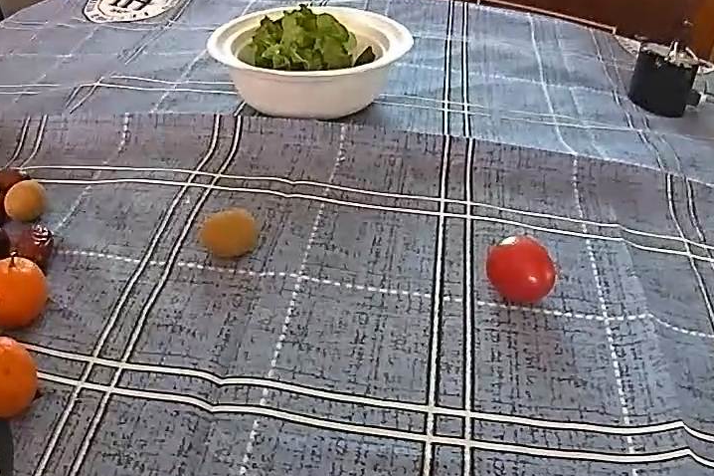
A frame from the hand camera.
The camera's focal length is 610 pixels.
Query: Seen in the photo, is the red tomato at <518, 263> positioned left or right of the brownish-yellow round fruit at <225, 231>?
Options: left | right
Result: right
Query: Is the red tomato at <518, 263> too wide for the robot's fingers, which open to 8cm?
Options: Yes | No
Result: No
